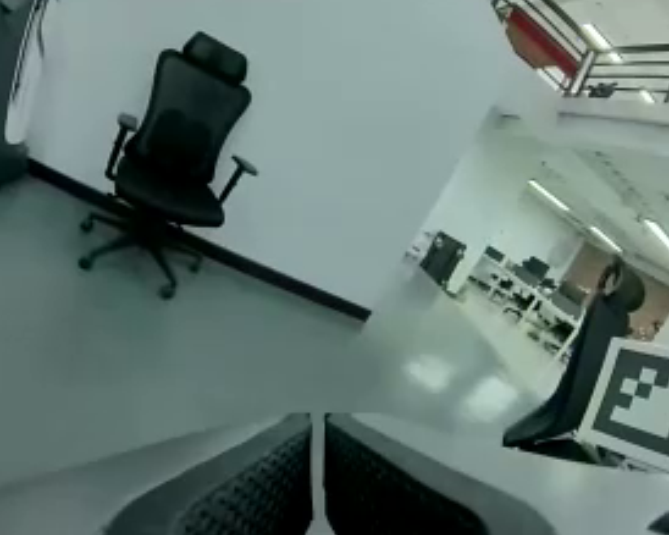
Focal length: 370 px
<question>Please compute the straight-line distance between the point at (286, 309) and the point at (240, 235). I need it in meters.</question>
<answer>0.533 m.</answer>
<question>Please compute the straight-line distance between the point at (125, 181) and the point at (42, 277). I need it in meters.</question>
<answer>0.518 m.</answer>
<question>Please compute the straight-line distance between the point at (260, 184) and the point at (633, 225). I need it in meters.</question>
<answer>5.822 m.</answer>
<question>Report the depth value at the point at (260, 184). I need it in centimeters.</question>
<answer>209.9 cm.</answer>
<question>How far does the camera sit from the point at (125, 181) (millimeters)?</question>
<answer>1371 mm.</answer>
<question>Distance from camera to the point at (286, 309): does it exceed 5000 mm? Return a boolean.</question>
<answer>False</answer>
